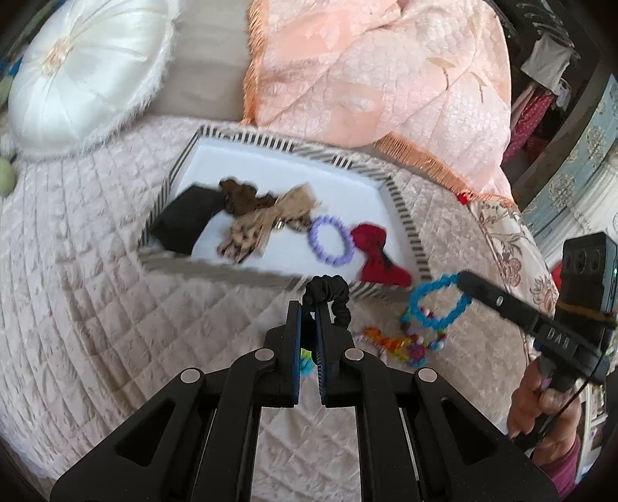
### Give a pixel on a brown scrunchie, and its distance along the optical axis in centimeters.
<236, 197>, 25.4 cm

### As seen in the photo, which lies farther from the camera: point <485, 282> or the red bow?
The farther one is the red bow.

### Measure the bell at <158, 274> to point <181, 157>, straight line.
I can't see the bell here.

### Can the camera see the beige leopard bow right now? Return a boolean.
True

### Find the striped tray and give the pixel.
<410, 228>

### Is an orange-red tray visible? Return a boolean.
False

